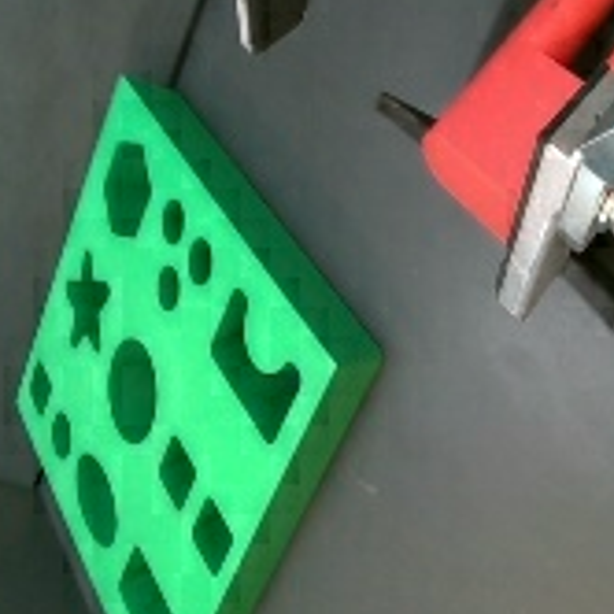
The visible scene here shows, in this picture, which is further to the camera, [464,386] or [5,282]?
[5,282]

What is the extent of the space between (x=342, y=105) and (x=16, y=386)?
0.351 m

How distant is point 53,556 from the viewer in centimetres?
53.2

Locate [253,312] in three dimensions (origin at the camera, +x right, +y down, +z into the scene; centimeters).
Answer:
(-2.9, 0.2, 32.8)

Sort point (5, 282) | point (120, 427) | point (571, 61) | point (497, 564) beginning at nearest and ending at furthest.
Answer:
point (571, 61) → point (497, 564) → point (120, 427) → point (5, 282)

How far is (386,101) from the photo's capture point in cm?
24.7

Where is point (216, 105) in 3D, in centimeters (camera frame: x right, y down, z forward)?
(-6.5, -10.9, 41.4)

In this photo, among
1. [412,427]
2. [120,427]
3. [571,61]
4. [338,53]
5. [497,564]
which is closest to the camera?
[571,61]

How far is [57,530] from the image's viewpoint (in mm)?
545

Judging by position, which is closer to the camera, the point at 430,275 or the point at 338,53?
the point at 430,275

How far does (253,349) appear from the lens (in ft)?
1.078

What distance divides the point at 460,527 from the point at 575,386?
0.084 meters

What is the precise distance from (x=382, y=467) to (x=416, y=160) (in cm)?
13.3

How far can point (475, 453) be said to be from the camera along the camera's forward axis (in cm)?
30.2

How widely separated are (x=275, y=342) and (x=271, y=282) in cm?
2.4

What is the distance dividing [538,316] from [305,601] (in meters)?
0.200

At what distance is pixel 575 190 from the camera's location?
10.3 centimetres

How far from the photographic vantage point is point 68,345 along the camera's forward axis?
17.42 inches

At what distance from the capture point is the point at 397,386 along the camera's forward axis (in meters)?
0.329

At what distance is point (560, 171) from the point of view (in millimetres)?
102

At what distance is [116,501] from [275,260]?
0.579 ft

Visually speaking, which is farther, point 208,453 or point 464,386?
point 208,453

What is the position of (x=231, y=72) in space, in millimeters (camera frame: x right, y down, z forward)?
(-53, -124, 405)
